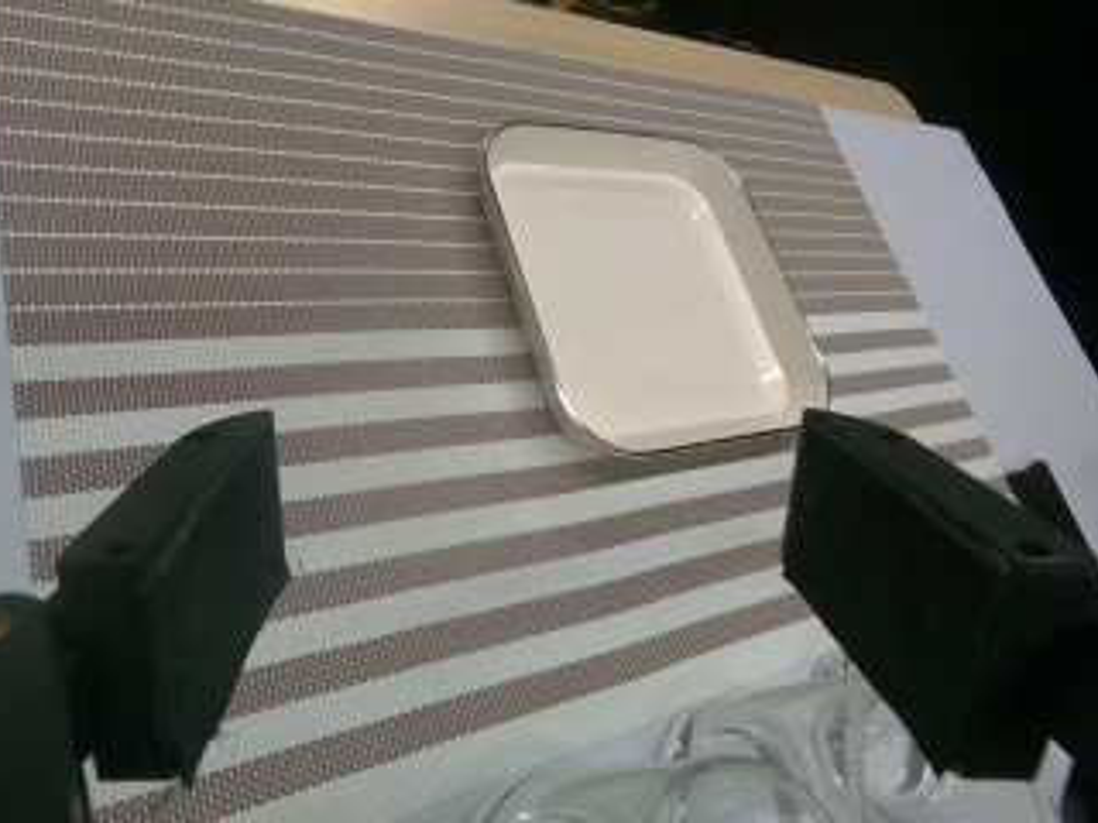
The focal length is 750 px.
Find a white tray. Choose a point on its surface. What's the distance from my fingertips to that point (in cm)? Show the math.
Where the fingertips would meet: pixel (528, 460), depth ~ 11.4 cm
White tray: pixel (636, 282), depth ~ 33.2 cm
Forward = object depth - fingertip depth = 33.2 - 11.4 = 21.8 cm
Right of the fingertips ~ 6.7 cm
Down from the fingertips ~ -6.5 cm
Straight-line distance = sqrt(forward**2 + right**2 + down**2) = sqrt(21.8**2 + 6.7**2 + (-6.5)**2) = 23.7 cm
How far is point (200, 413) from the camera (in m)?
0.226
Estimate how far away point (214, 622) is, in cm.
7.7
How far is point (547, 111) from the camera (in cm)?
35.4
